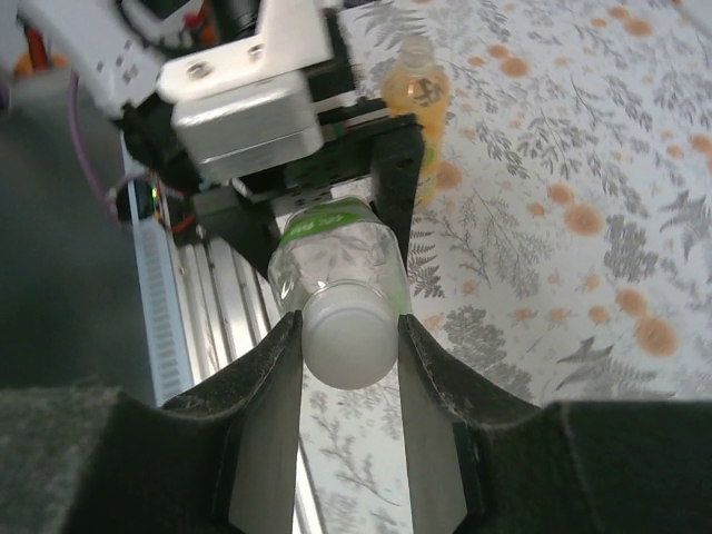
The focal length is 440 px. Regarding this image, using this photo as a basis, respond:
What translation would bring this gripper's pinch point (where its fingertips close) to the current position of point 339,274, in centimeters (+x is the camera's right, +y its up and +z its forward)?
(-0.5, 1.6, 2.1)

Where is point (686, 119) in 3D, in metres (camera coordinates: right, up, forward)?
(0.427, 0.189, 0.562)

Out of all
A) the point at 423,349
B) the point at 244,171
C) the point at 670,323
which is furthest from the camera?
the point at 670,323

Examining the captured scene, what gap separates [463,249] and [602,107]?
0.964 feet

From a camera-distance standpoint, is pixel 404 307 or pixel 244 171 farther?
pixel 404 307

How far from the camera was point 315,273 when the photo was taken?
0.568ft

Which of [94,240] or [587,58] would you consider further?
[587,58]

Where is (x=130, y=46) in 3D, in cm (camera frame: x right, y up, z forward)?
(-21.3, 20.5, 40.5)

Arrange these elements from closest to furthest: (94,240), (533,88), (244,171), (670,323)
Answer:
(244,171), (670,323), (94,240), (533,88)

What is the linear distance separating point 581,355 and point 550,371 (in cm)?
3.7

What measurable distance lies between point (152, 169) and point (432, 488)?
502 mm

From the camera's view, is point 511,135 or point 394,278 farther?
point 511,135

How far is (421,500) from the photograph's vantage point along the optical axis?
9.6 centimetres

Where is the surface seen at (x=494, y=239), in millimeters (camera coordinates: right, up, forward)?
(157, 29, 505)

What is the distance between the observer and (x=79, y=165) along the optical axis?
60.1 centimetres

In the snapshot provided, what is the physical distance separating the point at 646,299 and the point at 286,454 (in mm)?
482

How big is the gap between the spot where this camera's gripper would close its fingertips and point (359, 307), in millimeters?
11

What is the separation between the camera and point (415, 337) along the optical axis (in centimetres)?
11.7

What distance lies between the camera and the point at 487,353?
44.8 centimetres

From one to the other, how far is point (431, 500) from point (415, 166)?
0.478 feet

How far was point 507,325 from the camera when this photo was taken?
1.507 feet

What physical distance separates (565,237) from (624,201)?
0.297 feet

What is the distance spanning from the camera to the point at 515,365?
0.441 metres

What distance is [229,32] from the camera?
0.213m

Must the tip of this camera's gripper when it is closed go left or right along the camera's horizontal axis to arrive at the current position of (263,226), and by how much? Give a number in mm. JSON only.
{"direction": "left", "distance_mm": 45}

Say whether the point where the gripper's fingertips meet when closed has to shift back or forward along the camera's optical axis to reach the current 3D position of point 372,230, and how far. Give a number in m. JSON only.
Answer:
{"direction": "forward", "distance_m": 0.041}

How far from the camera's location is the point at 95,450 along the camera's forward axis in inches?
1.39
